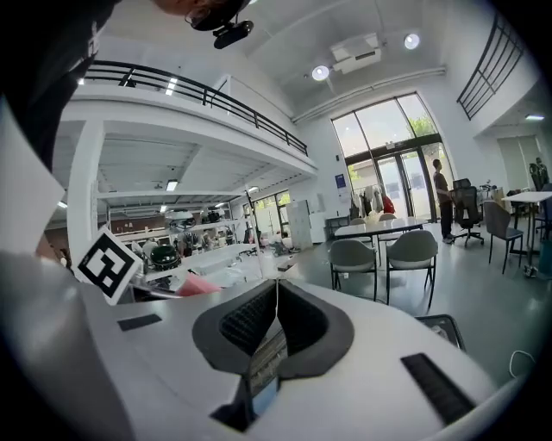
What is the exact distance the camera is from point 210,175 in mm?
3413

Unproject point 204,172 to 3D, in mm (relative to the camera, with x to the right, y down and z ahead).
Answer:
(-1910, -1162, 3134)

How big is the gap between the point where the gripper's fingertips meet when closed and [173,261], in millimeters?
1627

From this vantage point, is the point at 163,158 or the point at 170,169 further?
the point at 170,169

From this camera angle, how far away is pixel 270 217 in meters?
6.069

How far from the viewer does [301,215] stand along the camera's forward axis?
4.826 m

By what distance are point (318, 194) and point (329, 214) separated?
34.04 inches

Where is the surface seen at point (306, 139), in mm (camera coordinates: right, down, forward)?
(1223, -3151, 4808)

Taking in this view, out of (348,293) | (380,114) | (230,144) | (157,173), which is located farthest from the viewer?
(380,114)

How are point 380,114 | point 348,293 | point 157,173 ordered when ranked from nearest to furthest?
point 348,293
point 157,173
point 380,114

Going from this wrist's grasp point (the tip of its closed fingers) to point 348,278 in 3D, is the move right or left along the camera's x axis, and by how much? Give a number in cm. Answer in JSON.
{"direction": "right", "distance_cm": 108.0}

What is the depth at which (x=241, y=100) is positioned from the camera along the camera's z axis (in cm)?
273.4

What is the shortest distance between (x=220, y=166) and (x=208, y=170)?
0.349 m

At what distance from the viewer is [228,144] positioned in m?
1.908

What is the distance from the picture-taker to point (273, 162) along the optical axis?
9.705ft

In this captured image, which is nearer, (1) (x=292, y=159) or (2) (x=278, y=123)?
(1) (x=292, y=159)

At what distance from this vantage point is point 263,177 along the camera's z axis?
15.323 ft

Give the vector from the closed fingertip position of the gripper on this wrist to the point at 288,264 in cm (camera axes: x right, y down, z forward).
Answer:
(30.7, 117.4, 305.7)

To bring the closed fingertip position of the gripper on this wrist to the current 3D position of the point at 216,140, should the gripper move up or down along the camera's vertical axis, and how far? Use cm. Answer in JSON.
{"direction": "up", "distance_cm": 121.8}

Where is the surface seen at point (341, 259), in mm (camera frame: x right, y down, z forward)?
(616, 411, 1123)

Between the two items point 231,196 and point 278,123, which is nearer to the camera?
point 231,196

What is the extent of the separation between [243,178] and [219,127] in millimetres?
2555

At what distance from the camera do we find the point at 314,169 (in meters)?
4.498

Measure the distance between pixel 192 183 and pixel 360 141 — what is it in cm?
570.2

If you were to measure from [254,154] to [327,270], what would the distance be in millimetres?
2624

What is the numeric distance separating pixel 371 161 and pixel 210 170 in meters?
4.961

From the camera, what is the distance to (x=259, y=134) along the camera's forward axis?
2.300 m
